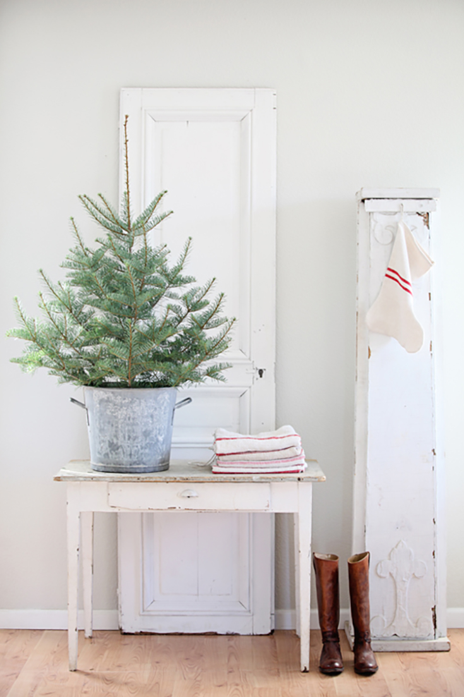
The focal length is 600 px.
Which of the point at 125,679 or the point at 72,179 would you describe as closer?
the point at 125,679

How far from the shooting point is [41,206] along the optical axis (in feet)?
8.25

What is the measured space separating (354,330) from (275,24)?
4.34 feet

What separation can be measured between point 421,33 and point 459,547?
217cm

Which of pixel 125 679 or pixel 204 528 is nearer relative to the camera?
pixel 125 679

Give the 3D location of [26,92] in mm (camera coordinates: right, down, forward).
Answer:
(-867, -1077, 2525)

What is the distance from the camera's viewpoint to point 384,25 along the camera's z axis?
2520 millimetres

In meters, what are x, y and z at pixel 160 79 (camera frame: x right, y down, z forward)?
(-0.30, -1.12, 2.51)

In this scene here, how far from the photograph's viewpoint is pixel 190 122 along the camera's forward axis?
2.49 meters

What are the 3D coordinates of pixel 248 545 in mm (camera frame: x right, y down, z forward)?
(67, 806, 2455)

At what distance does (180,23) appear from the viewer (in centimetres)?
252

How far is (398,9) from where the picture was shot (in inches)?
99.3

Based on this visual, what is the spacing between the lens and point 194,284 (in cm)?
246

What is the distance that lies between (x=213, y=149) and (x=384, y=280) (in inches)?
35.0

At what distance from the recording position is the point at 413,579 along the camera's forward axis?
7.55ft

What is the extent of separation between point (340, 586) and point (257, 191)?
1.67 meters

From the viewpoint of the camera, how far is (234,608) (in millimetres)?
2445

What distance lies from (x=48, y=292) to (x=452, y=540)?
77.8 inches

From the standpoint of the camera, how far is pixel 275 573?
98.3 inches

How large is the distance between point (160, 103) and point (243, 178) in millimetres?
460
